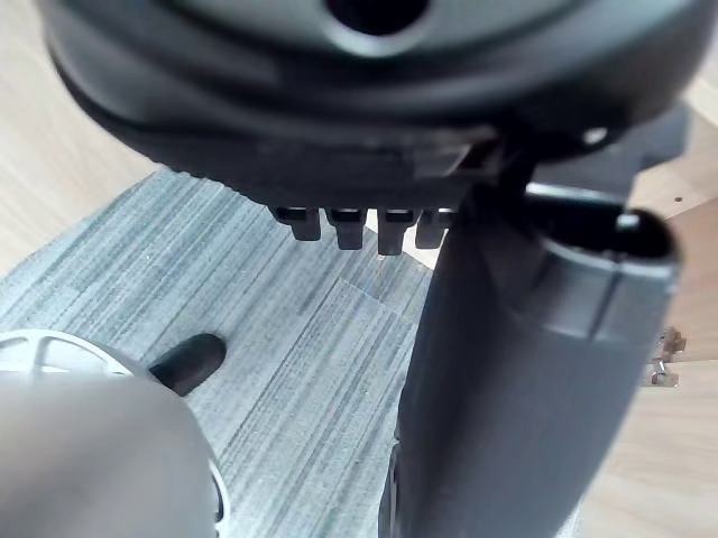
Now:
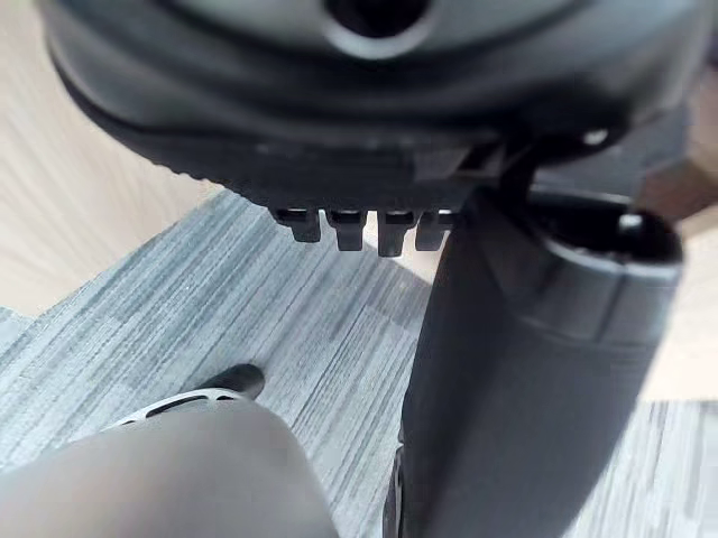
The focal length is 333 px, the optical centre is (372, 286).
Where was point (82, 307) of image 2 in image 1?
[40, 276]
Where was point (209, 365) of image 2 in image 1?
[169, 337]
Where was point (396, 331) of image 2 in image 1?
[372, 305]
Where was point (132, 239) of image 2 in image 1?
[81, 204]
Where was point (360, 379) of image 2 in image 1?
[331, 354]
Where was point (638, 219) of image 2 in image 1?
on the gripper
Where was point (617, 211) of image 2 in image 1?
on the gripper
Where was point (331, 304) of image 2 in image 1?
[302, 276]
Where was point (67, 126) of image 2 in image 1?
out of view
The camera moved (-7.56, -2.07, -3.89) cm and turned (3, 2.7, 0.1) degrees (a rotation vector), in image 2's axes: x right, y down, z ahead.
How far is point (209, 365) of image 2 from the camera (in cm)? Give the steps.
In image 1: (169, 337)
Lens distortion: small
Without the rotation = (169, 337) rotated by (-3, -2.7, -0.1) degrees = (145, 357)
Parallax in x = 145 - 209 = -64 px
Pixels from centre = 145 - 372 = -227 px
Depth = (focal length * move right - pixels from centre * move ahead) / parallax = (333 * (-7.56) - (-227) * (-3.89)) / (-64) = (-2517.48 - 883.03) / (-64) = -3400.51 / (-64) = 53.1 cm
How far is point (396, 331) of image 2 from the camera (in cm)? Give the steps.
In image 1: (372, 305)
Lens distortion: small
Without the rotation = (372, 305) rotated by (-3, -2.7, -0.1) degrees = (356, 323)
Parallax in x = 356 - 396 = -40 px
Pixels from centre = 356 - 372 = -16 px
Depth = (focal length * move right - pixels from centre * move ahead) / parallax = (333 * (-7.56) - (-16) * (-3.89)) / (-40) = (-2517.48 - 62.24) / (-40) = -2579.72 / (-40) = 64.5 cm
